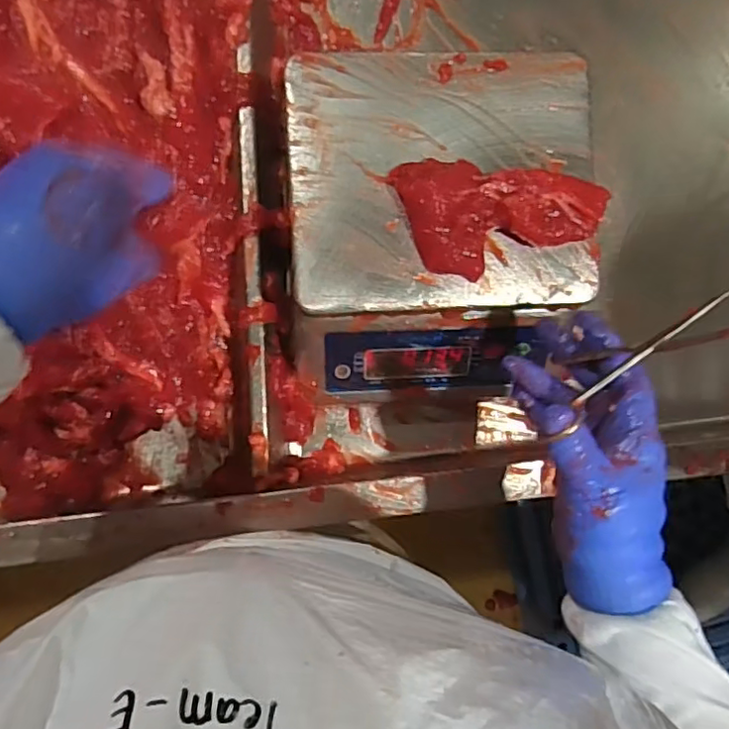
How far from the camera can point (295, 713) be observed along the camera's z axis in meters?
0.186

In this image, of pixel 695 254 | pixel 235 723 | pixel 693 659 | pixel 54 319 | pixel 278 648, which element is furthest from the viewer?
pixel 695 254

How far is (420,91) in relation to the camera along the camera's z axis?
0.434 meters

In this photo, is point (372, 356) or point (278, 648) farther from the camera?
point (372, 356)

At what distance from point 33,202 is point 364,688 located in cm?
26.7

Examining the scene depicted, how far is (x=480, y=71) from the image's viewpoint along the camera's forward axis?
43.6 cm

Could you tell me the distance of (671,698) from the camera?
13.29 inches

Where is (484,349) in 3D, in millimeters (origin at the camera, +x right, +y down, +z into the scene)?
(97, -12, 479)

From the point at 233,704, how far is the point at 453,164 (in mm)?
360

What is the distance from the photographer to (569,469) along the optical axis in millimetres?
345

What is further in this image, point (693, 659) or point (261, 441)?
point (261, 441)

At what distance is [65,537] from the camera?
491 mm

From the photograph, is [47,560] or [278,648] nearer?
[278,648]

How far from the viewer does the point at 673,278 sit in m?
0.567

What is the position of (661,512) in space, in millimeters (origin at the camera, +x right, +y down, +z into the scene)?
(182, 91, 365)

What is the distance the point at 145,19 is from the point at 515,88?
308 mm

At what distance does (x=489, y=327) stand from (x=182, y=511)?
292 mm

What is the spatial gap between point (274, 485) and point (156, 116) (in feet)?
1.051

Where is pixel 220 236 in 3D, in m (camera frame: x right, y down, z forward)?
(-0.122, -0.109, 0.504)

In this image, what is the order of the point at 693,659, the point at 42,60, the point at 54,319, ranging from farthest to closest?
the point at 42,60, the point at 693,659, the point at 54,319

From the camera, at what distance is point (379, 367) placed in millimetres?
489

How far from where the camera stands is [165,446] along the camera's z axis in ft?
1.745

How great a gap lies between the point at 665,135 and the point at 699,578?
94.4 centimetres
